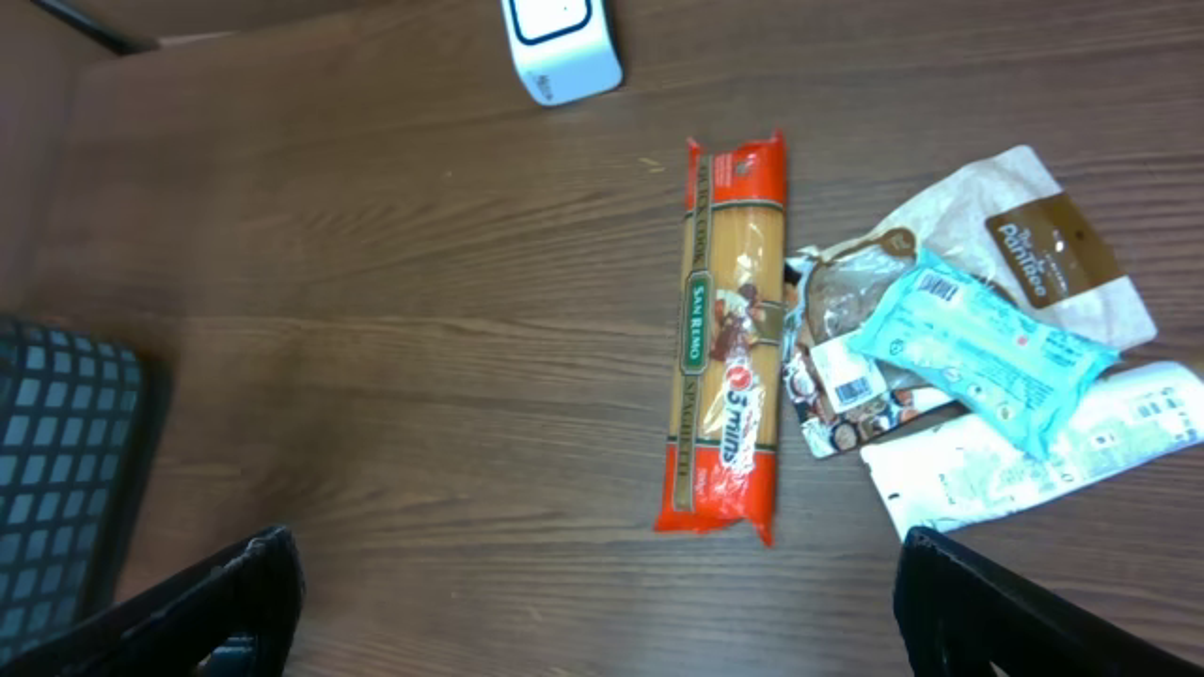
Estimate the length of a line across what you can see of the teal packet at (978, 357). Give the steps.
Real span ≈ 6.5 cm
Endpoints: (956, 395), (1009, 305)
Span in pixels = √((1009 − 956)² + (395 − 305)²) = 104 px
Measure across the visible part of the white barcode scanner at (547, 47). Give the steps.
Real span ≈ 8.6 cm
Endpoints: (514, 56), (607, 33)
Span in pixels = √((607 − 514)² + (56 − 33)²) = 96 px
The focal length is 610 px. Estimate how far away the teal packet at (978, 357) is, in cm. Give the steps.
Distance from the camera = focal length × real span ÷ span in pixels = 610 × 6.5 ÷ 104 = 38.1 cm
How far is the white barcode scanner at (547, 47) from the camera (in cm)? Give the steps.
Distance from the camera = focal length × real span ÷ span in pixels = 610 × 8.6 ÷ 96 = 54.6 cm
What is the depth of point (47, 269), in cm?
81.9
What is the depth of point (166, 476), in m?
0.67
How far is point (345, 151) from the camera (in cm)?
67.6
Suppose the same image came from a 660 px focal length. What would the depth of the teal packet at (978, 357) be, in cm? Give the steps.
Distance from the camera = focal length × real span ÷ span in pixels = 660 × 6.5 ÷ 104 = 41.2 cm
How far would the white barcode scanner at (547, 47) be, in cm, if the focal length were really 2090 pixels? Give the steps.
Distance from the camera = focal length × real span ÷ span in pixels = 2090 × 8.6 ÷ 96 = 187.2 cm
